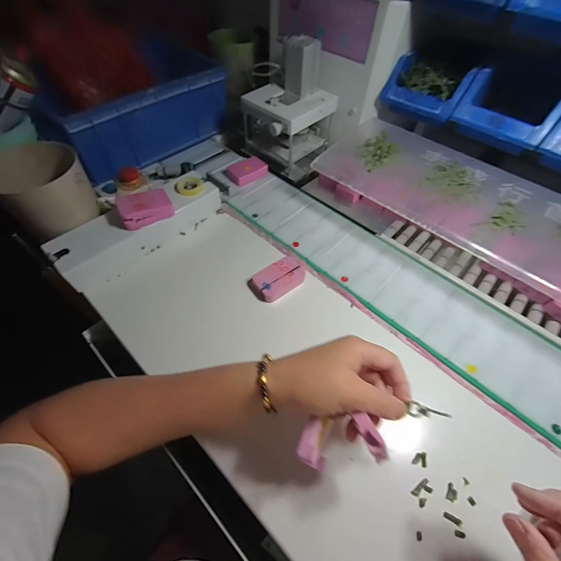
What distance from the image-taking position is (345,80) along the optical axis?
0.509m

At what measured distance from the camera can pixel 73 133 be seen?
1.427 feet

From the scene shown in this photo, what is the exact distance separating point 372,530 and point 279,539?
8.8cm

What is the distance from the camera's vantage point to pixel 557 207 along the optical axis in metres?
0.375

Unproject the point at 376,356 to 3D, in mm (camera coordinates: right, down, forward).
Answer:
(85, 67, 255)

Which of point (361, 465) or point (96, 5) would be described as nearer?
point (361, 465)

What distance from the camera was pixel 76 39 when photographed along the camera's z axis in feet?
1.702

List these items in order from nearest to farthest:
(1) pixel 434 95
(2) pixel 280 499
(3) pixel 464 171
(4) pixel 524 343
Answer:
(2) pixel 280 499
(4) pixel 524 343
(3) pixel 464 171
(1) pixel 434 95

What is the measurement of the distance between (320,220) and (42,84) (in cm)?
49.0

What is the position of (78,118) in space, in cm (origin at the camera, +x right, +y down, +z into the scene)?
(-30.6, -24.5, 43.5)

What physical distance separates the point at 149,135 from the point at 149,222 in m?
0.227

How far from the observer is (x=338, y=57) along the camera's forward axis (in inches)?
19.18

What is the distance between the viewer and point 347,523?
275 millimetres

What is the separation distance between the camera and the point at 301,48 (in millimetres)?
468

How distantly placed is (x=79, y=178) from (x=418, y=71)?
0.561 m

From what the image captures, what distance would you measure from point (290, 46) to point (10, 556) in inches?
26.13

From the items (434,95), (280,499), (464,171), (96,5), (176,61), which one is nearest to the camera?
(280,499)

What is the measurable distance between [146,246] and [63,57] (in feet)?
1.225

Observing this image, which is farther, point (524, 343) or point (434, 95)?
point (434, 95)

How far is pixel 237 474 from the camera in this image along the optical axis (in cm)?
28.7

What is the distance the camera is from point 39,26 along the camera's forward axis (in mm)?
453

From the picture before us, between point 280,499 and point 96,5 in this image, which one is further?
point 96,5

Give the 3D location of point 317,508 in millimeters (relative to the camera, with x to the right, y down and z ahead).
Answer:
(36, 220, 278)
